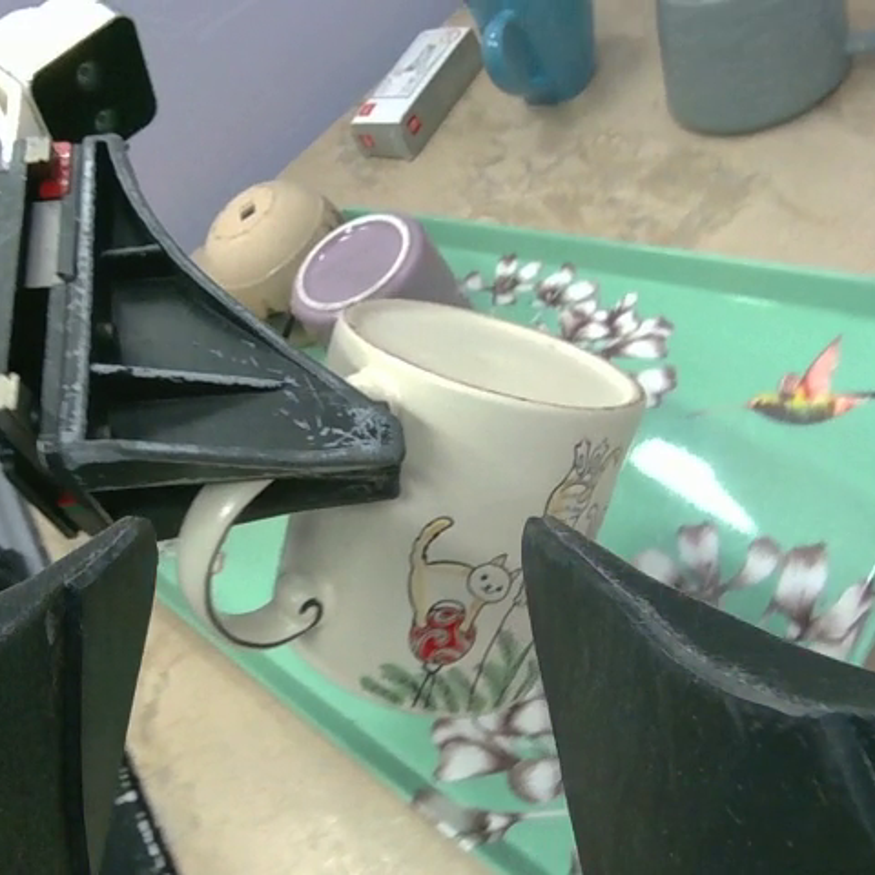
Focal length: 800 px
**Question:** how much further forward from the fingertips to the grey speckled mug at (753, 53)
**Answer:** Approximately 35.3 centimetres

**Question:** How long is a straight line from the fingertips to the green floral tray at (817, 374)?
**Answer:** Approximately 30.8 centimetres

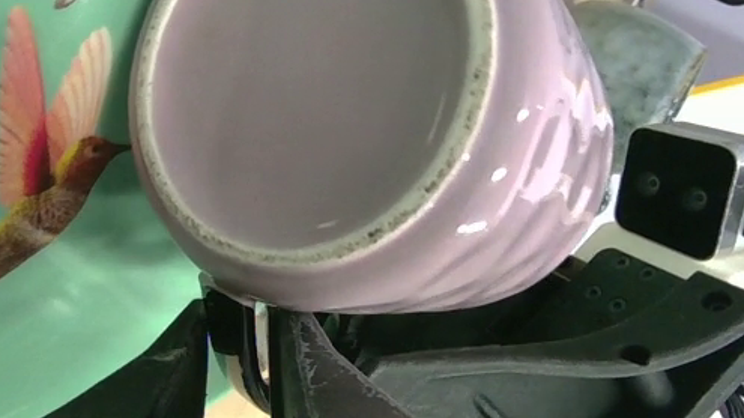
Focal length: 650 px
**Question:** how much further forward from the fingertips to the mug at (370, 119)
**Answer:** Approximately 1.2 centimetres

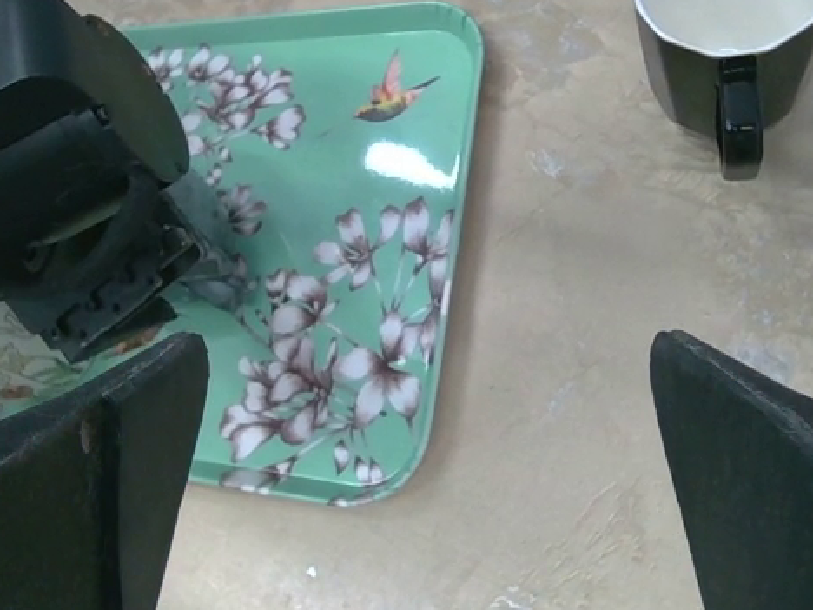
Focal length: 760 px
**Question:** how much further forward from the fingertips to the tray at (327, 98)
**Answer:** Approximately 31.5 centimetres

